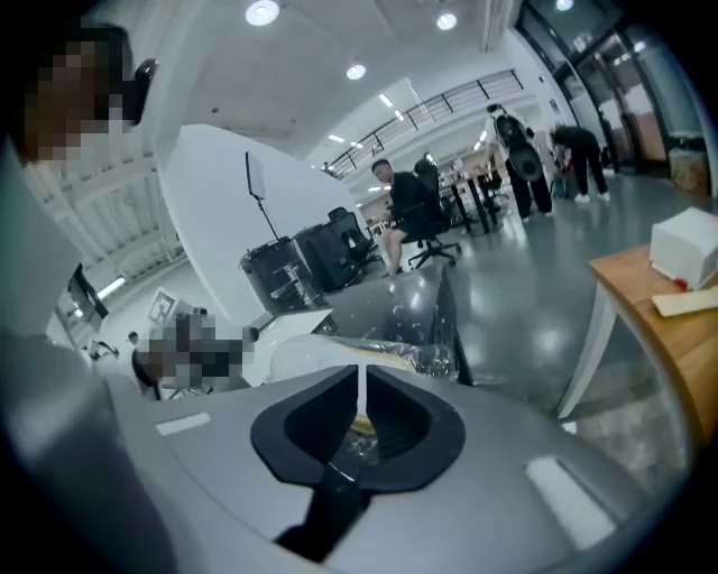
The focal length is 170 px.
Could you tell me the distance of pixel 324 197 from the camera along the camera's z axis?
3.497 m

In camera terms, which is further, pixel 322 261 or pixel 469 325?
pixel 322 261

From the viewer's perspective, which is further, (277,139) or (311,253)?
(277,139)

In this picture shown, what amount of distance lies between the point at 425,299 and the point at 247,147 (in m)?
3.663

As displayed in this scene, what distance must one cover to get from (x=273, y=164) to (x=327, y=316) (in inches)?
136.55

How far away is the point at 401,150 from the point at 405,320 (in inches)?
252.47

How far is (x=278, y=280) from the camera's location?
156.5 centimetres

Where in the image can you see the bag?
[417,357]

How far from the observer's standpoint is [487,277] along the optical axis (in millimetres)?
1168

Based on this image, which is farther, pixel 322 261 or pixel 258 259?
pixel 322 261

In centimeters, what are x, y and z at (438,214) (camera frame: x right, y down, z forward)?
(76.0, -68.5, 152.8)

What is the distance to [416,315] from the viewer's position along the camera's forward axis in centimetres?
27.3

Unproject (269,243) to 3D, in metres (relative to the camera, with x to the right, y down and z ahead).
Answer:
(-0.893, -0.391, 1.518)

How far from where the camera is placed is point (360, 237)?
2.668 metres

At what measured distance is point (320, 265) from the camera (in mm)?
2216

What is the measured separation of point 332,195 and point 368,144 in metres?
3.412

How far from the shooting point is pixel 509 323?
0.749 meters

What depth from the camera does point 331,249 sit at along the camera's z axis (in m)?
2.328
